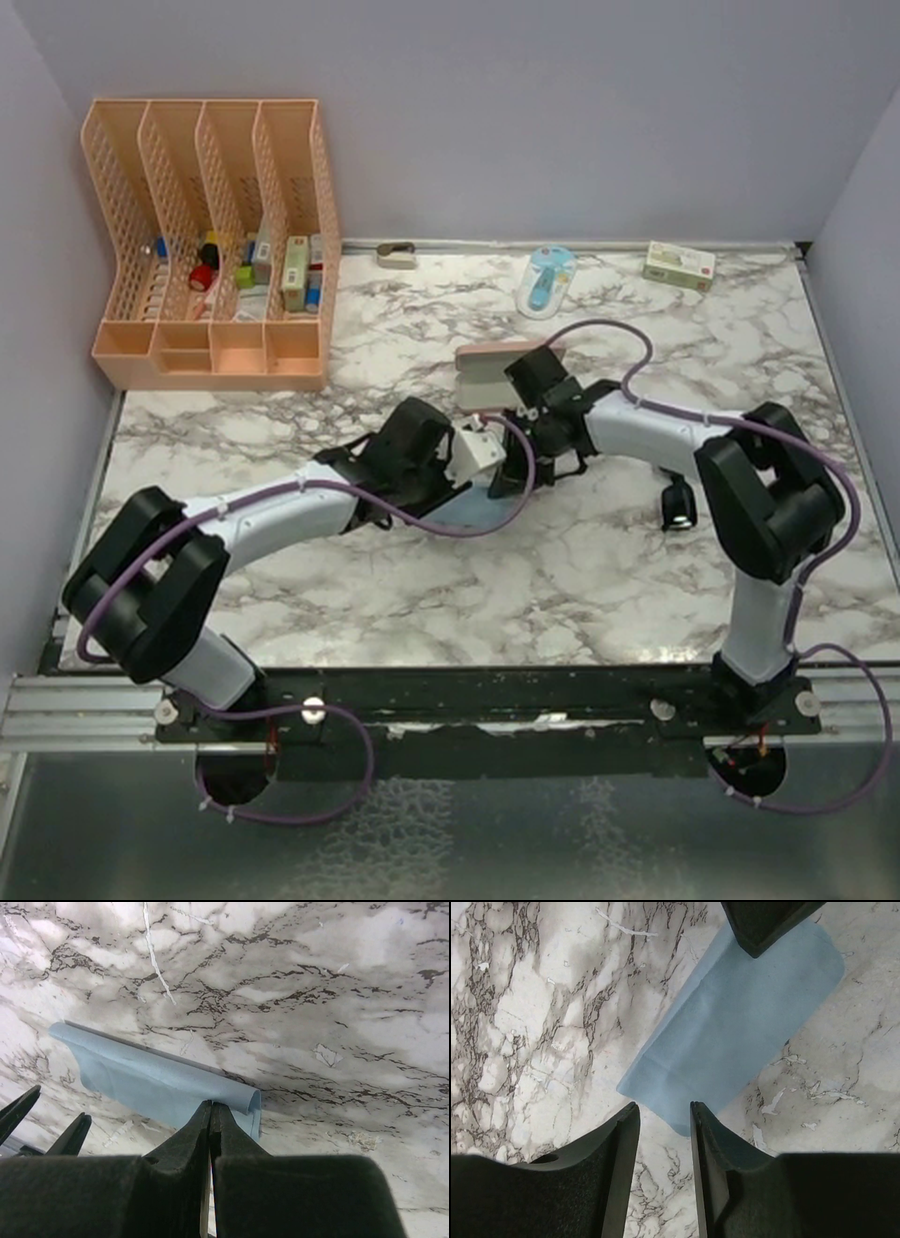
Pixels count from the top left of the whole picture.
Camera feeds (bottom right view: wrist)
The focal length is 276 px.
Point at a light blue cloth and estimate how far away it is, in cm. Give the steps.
Location: (732, 1021)
Edge pixels: (683, 984), (779, 1050)
Apparent size = sqrt((779 - 683)^2 + (1050 - 984)^2) = 116 px
True size ≈ 6.9 cm
Depth = focal length * true size / apparent size = 276 * 6.9 / 116 = 16.4 cm
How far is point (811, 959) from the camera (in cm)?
14.5
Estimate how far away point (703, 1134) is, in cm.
9.8
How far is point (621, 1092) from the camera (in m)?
0.196
